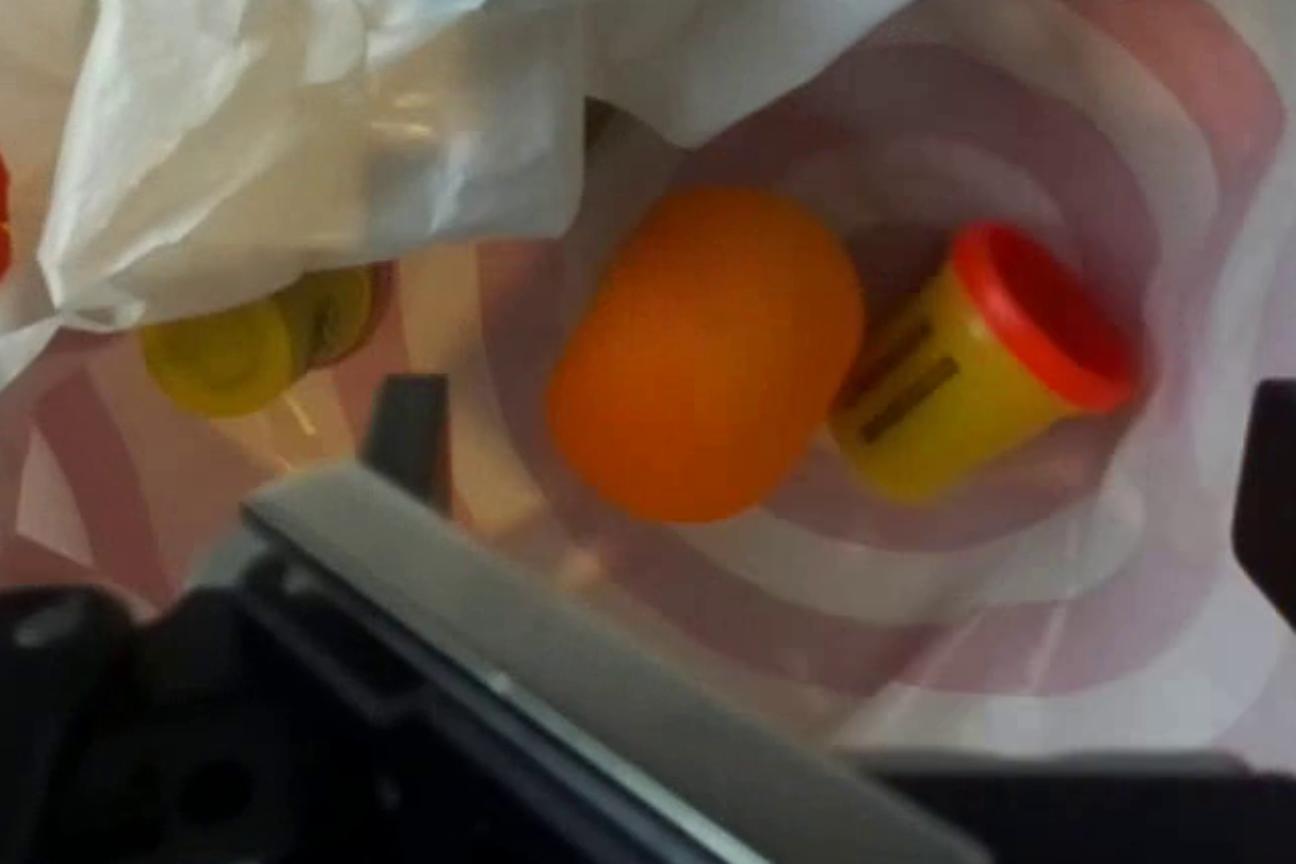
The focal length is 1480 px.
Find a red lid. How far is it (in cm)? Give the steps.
Pixel: (1050, 321)
Edges: (965, 229), (1121, 400)
Size in pixels = √((1121 - 965)² + (400 - 229)²) = 231 px
Actual size ≈ 4.6 cm
Depth = focal length · actual size / size in pixels = 1480 · 4.6 / 231 = 29.5 cm
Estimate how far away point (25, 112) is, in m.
0.32
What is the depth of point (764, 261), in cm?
30.6
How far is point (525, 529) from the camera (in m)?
0.39
